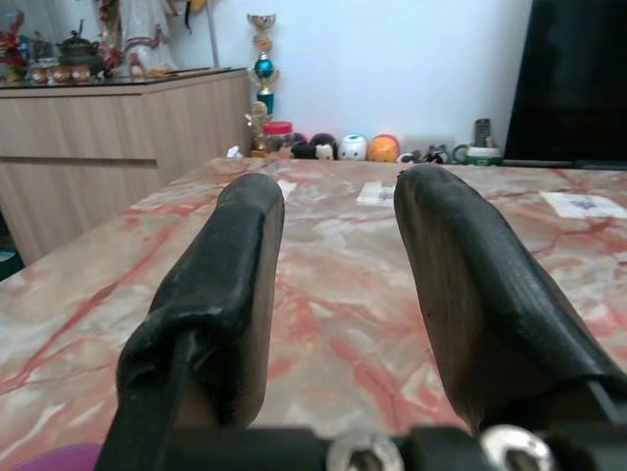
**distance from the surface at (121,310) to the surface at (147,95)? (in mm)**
~655 millimetres

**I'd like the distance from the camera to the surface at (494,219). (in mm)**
~69 millimetres

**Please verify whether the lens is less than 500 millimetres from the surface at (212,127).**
no

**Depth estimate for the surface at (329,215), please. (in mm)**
~596 millimetres

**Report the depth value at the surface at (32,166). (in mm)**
~1049 millimetres

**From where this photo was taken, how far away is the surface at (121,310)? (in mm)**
~392 millimetres

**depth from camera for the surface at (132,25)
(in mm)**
~1153 millimetres

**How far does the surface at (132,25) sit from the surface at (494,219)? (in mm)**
~1362 millimetres

